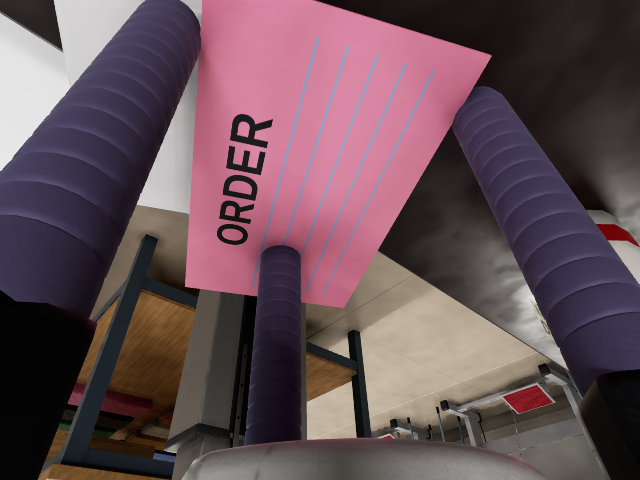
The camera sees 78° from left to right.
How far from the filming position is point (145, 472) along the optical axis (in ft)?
3.676

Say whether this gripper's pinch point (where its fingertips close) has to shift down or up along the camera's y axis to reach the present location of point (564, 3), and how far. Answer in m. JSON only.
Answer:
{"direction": "up", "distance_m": 0.073}

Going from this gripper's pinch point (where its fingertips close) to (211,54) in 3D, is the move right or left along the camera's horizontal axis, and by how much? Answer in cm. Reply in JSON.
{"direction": "left", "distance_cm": 2.6}

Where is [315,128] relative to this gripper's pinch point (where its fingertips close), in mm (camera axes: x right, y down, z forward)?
(1, 0, -15)

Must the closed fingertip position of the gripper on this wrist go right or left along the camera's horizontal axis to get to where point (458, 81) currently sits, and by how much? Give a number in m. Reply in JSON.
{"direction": "right", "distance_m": 0.042}

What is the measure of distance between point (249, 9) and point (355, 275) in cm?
11.3

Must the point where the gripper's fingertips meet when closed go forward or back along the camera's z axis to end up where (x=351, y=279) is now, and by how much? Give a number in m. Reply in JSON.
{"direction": "forward", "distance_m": 0.042}

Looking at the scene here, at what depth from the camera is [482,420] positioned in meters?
3.252

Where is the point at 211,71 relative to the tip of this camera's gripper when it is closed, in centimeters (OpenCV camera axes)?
(-2.7, -1.1, -2.9)

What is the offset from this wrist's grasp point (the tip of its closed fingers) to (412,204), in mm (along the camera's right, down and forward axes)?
(65, 11, 130)

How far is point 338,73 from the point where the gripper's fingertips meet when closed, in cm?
3.1

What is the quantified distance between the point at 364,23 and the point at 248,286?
0.391 ft

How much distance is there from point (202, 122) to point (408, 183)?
71 millimetres

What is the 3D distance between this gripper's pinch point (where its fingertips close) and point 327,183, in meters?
0.016

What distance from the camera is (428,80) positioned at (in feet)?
0.366

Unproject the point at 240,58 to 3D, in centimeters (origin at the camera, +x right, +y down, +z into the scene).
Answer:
(-2.1, -4.9, 10.6)

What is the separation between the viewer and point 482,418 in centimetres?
324.7

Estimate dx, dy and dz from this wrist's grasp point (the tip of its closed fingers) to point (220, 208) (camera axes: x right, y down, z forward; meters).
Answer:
(-0.034, 0.023, 0.008)

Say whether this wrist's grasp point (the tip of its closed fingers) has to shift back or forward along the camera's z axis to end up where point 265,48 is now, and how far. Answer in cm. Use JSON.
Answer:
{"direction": "back", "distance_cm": 3.3}

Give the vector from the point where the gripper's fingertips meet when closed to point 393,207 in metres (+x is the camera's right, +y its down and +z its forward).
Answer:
(0.030, 0.023, 0.011)
